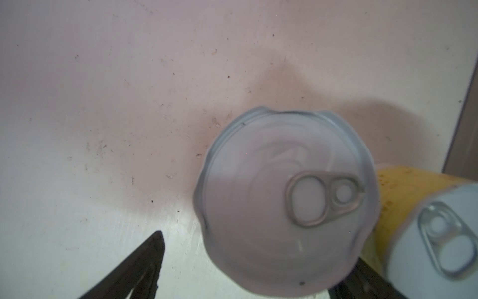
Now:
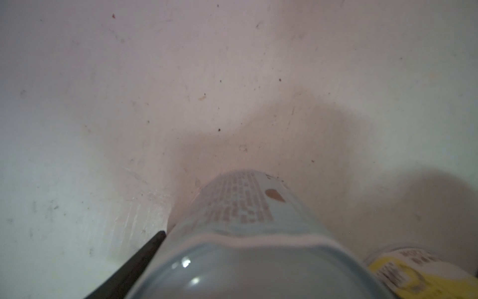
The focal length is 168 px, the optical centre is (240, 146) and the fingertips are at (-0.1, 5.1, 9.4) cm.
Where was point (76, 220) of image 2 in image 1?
[121, 155]
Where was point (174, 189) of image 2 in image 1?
[196, 126]
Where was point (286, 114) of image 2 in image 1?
[280, 62]
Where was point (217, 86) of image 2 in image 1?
[225, 43]
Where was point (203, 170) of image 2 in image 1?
[218, 110]
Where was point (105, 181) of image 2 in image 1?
[142, 122]
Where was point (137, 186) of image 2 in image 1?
[167, 125]
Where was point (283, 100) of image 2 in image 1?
[276, 51]
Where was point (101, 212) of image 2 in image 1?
[140, 148]
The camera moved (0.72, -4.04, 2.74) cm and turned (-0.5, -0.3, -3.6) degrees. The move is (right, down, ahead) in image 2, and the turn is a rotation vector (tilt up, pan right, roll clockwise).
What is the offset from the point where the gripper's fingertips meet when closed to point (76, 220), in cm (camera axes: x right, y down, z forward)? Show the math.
Same point in image 1: (121, 155)
Lens distortion: small
With the camera's turn undone = (121, 155) rotated by (0.5, 0.3, 3.6) degrees = (122, 146)
Shift in y = 146 - 220 = -74 px
Pixels from centre = 146 - 146 = 0 px
Depth = (focal length * move down - pixels from centre * move ahead) / shift = (168 * (-4.04) - 0 * 2.74) / (-74) = (-678.72 - 0) / (-74) = -678.72 / (-74) = 9.2 cm
Right of the camera: about -9.0 cm
Down from the camera: about 3.8 cm
From the fingertips = (right, down, depth) - fingertips = (-9.0, 3.8, 9.2) - (-0.1, 5.1, 9.4) = (-8.9, -1.3, -0.2) cm
If I closed now, would that point be between the fingertips? no
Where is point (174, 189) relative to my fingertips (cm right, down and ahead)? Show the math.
Same point in image 1: (196, 126)
Lens distortion: small
With the camera's turn undone = (196, 126) rotated by (0.5, 0.3, 3.6) degrees = (198, 122)
Shift in y = 122 - 189 = -67 px
Pixels from centre = 122 - 146 = -24 px
Depth = (focal length * move down - pixels from centre * move ahead) / shift = (168 * (-4.04) - (-24) * 2.74) / (-67) = (-678.72 - (-65.76)) / (-67) = -612.96 / (-67) = 9.1 cm
Right of the camera = (x - centre x) * depth / focal length = (174 - 240) * 9.1 / 168 = -3.6 cm
Down from the camera = (y - centre y) * depth / focal length = (189 - 146) * 9.1 / 168 = 2.3 cm
From the fingertips = (right, down, depth) - fingertips = (-3.6, 2.3, 9.1) - (-0.1, 5.1, 9.4) = (-3.5, -2.8, -0.3) cm
If I closed now, would that point be between the fingertips? no
